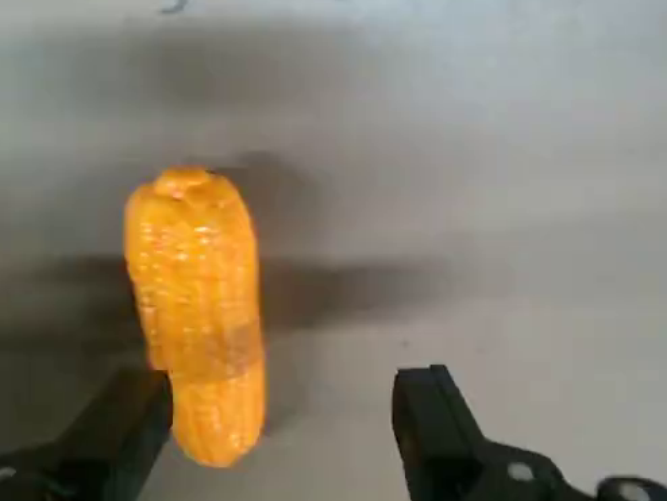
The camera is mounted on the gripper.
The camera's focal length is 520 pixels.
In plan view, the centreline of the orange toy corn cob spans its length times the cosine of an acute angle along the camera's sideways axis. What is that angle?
Roughly 86°
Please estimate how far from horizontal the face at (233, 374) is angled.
Roughly 32°
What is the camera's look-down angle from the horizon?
Roughly 67°
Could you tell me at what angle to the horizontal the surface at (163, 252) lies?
Roughly 12°
